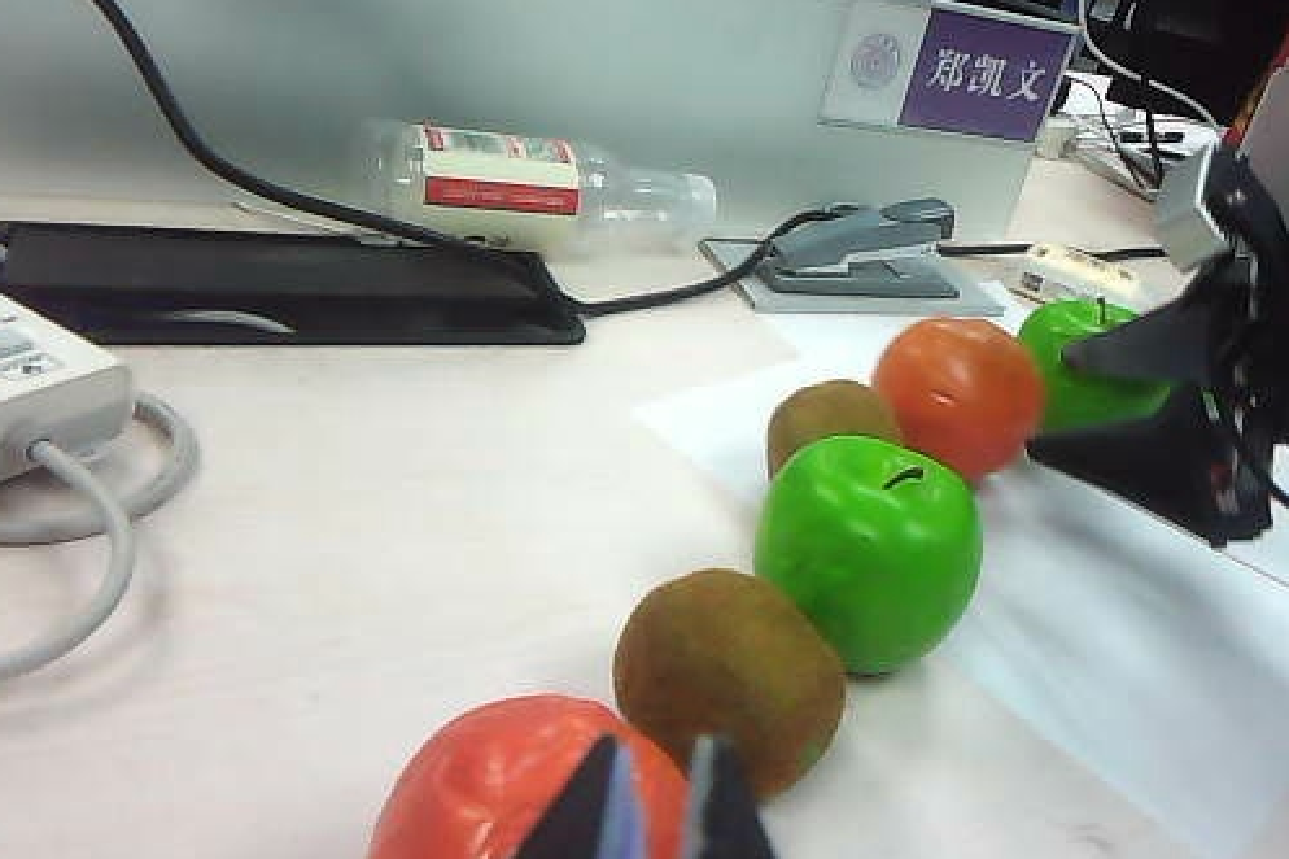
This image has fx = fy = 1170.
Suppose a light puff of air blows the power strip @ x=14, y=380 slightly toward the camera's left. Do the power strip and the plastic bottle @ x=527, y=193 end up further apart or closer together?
further apart
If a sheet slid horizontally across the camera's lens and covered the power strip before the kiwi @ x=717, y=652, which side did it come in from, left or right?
left
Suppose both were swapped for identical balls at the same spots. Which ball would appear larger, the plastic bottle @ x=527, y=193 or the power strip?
the power strip
